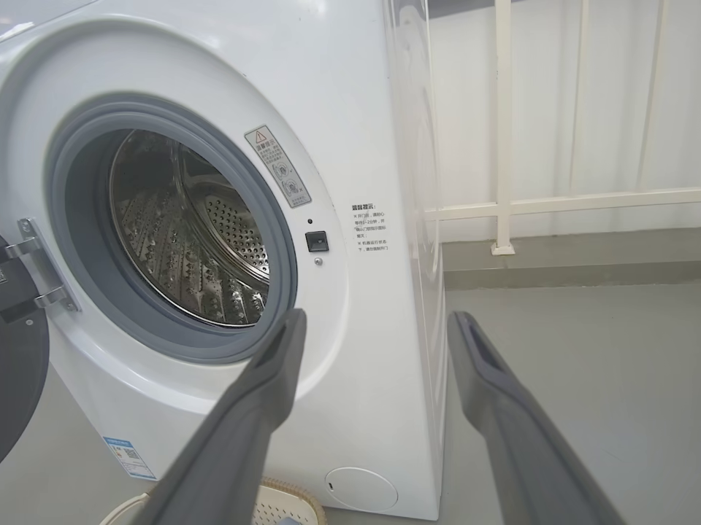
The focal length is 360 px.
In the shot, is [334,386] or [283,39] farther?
[334,386]

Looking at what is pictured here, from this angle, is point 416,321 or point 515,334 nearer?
point 416,321

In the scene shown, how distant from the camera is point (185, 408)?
52.0 centimetres

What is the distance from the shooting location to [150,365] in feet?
1.74

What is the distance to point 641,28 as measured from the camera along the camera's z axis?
913mm

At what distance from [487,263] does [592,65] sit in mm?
617

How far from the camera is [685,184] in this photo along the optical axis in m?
1.01

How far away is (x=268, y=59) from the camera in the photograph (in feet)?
0.99

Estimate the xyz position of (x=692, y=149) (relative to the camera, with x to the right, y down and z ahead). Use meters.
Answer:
(0.982, -0.328, 0.975)

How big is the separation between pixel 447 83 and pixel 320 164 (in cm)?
95.3

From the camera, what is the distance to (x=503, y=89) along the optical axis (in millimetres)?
1028

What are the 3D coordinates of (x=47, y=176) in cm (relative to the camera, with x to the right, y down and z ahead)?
(-36.0, -10.3, 43.8)

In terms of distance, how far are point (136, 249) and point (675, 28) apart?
4.452ft

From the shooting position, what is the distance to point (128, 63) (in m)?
0.35

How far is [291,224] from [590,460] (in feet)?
1.92

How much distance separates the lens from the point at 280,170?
356 millimetres

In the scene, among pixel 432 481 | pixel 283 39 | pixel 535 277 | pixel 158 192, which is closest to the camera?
pixel 283 39

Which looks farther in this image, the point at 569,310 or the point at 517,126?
the point at 517,126

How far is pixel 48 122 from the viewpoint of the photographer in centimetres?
40.8

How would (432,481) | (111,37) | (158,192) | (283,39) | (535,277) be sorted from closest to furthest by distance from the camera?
1. (283,39)
2. (111,37)
3. (432,481)
4. (158,192)
5. (535,277)

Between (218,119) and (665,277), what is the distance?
120.2 centimetres

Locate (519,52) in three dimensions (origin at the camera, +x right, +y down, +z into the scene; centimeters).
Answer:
(47.8, -59.3, 102.0)

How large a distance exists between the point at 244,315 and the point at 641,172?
118.9 cm
